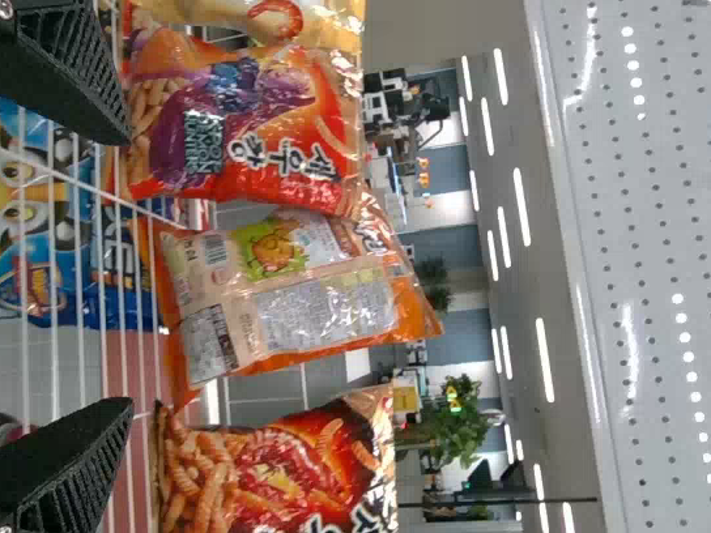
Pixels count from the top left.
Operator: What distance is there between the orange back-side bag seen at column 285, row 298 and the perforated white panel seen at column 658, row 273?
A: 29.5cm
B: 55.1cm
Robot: A
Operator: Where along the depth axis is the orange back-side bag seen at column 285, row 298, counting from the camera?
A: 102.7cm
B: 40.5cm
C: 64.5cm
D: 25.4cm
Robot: B
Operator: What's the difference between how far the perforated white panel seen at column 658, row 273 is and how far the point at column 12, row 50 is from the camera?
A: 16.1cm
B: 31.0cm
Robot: B
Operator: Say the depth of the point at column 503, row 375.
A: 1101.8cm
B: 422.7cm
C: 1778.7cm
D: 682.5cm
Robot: D
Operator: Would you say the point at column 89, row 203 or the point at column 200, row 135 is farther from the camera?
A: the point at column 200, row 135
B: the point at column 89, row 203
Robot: B
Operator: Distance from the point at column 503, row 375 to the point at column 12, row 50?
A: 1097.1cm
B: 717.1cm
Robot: B
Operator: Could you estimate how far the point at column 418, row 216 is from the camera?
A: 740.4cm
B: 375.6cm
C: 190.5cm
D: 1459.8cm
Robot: A
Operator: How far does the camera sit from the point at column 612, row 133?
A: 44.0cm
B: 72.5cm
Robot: A
